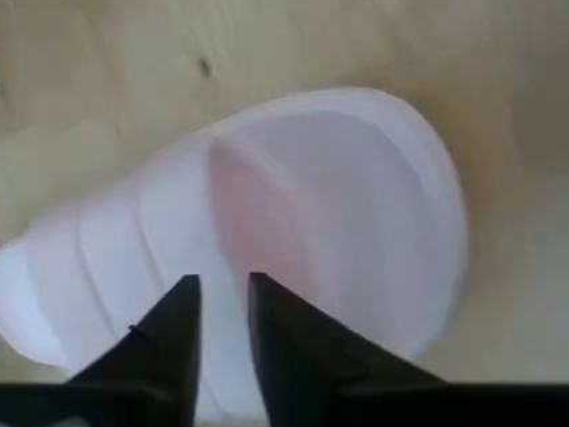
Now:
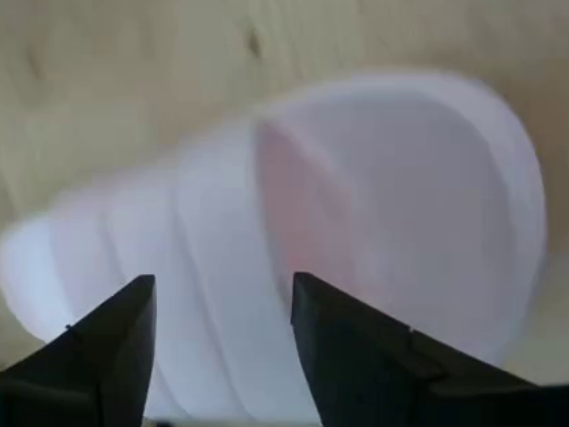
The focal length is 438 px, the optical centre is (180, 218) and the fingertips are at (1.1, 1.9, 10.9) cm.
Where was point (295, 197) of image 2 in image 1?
[253, 208]
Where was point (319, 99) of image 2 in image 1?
[266, 117]
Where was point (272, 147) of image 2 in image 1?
[225, 162]
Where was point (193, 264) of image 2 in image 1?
[159, 272]
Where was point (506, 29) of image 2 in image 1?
[421, 47]
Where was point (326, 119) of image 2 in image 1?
[271, 135]
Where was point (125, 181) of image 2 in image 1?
[96, 201]
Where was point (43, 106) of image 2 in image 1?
[14, 131]
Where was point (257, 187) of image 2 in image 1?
[213, 198]
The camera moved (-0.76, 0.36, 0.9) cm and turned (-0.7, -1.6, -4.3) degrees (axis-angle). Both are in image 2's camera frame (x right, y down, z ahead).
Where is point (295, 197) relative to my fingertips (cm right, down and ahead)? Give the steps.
In image 1: (253, 208)
Lens distortion: small
Corrected for the turn = (253, 208) rotated by (0.7, 1.6, 4.3) degrees = (266, 209)
Shift in x = 266 - 295 = -29 px
Pixels from centre = 266 - 180 = 86 px
Depth = (focal length * move right - pixels from centre * move ahead) / shift = (438 * (-0.76) - 86 * 0.9) / (-29) = (-332.88 - 77.4) / (-29) = -410.28 / (-29) = 14.1 cm
Right of the camera = (x - centre x) * depth / focal length = (295 - 180) * 14.1 / 438 = 3.7 cm
Down from the camera = (y - centre y) * depth / focal length = (197 - 218) * 14.1 / 438 = -0.7 cm
From the fingertips = (right, down, depth) - fingertips = (3.7, -0.7, 14.1) - (1.1, 1.9, 10.9) = (2.6, -2.6, 3.2) cm
Would the fingertips close on that exact spot? no
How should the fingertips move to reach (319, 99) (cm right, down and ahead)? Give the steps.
In image 1: (266, 117)
Lens distortion: small
Corrected for the turn = (266, 117) rotated by (0.7, 1.6, 4.3) degrees = (287, 118)
Shift in x = 287 - 319 = -32 px
Pixels from centre = 287 - 180 = 107 px
Depth = (focal length * move right - pixels from centre * move ahead) / shift = (438 * (-0.76) - 107 * 0.9) / (-32) = (-332.88 - 96.3) / (-32) = -429.18 / (-32) = 13.4 cm
Right of the camera = (x - centre x) * depth / focal length = (319 - 180) * 13.4 / 438 = 4.3 cm
Down from the camera = (y - centre y) * depth / focal length = (99 - 218) * 13.4 / 438 = -3.6 cm
From the fingertips = (right, down, depth) - fingertips = (4.3, -3.6, 13.4) - (1.1, 1.9, 10.9) = (3.2, -5.5, 2.5) cm
Would the fingertips close on that exact spot? no
